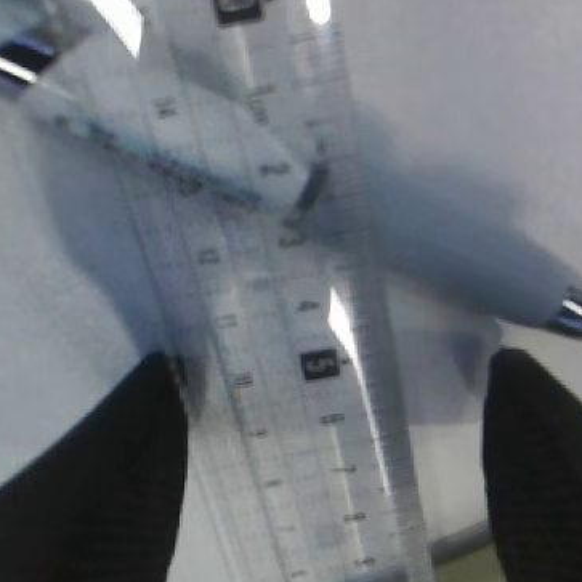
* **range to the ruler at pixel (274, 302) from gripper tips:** 0.024 m
